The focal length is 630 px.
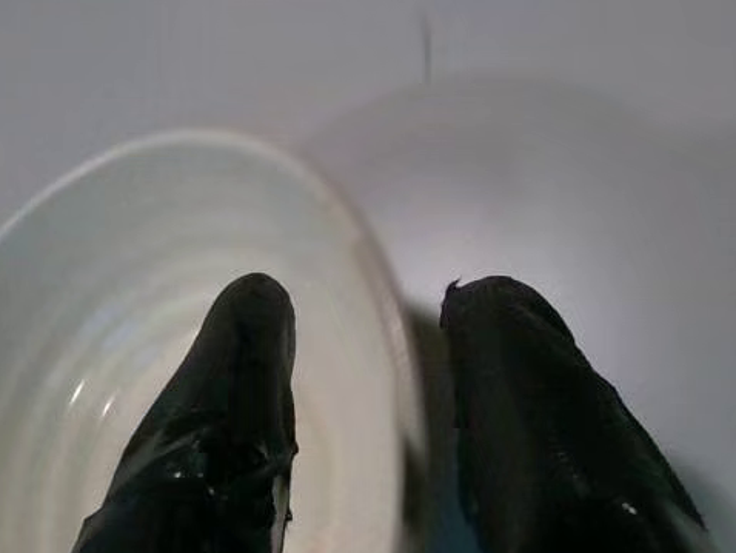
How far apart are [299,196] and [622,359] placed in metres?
0.075

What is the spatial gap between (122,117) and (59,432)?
0.459 feet

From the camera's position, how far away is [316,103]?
0.654ft

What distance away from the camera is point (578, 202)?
0.148m

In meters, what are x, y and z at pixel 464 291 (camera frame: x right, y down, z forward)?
(0.014, 0.002, 0.092)

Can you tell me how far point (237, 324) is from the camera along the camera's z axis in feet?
0.275

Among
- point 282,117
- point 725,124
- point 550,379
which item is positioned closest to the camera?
point 550,379

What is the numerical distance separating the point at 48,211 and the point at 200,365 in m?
0.104

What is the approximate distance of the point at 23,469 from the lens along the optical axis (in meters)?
0.164

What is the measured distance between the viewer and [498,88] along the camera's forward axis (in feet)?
0.556

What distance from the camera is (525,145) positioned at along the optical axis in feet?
0.524

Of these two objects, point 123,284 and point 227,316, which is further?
point 123,284

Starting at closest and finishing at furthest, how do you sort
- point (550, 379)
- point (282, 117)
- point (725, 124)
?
point (550, 379), point (725, 124), point (282, 117)

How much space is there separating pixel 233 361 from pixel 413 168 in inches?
4.23

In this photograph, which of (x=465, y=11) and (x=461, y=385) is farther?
(x=465, y=11)

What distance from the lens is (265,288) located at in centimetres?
9.2

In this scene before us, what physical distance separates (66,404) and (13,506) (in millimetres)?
30

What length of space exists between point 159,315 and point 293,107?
0.081 metres

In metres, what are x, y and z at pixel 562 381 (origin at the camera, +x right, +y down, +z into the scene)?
(0.021, 0.012, 0.072)

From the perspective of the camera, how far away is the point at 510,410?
0.071m

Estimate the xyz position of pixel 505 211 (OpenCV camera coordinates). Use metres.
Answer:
(0.034, -0.016, 0.156)

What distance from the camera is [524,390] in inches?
2.84

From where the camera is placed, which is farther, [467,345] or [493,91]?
[493,91]
